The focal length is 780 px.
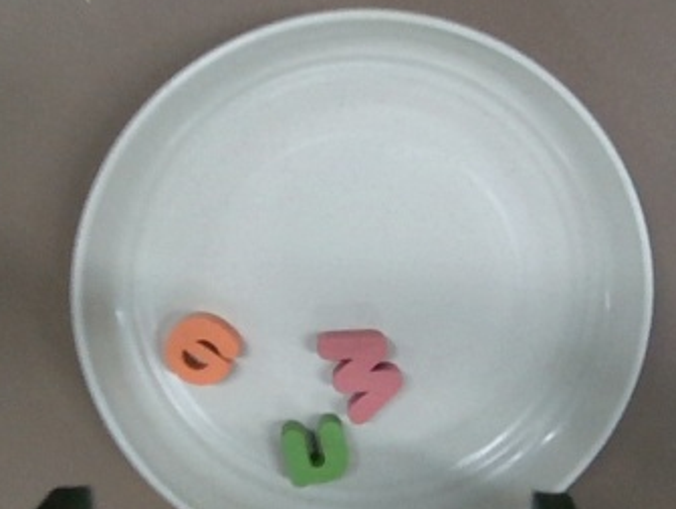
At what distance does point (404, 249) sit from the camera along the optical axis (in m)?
0.282

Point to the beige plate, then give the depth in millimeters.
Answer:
[388, 166], 276 millimeters

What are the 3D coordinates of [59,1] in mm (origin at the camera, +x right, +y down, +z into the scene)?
(-97, -89, 274)

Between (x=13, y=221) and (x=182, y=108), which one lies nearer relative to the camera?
(x=182, y=108)

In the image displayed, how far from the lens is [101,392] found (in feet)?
0.911

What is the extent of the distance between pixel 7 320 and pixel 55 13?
114 mm

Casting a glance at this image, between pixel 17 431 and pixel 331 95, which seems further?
pixel 17 431

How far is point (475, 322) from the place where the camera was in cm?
28.7

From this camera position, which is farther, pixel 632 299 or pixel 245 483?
pixel 245 483

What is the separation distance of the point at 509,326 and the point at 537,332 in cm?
1.1

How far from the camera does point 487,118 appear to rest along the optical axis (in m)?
0.267

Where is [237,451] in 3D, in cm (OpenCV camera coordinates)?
(-3.8, 7.4, 29.7)

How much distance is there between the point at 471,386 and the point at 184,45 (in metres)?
0.162

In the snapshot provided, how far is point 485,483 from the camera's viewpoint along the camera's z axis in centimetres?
29.5

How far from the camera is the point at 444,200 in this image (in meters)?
0.278

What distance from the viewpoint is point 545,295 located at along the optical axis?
282 millimetres

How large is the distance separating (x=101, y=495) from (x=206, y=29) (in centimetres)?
18.3

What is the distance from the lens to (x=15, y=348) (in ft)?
0.982
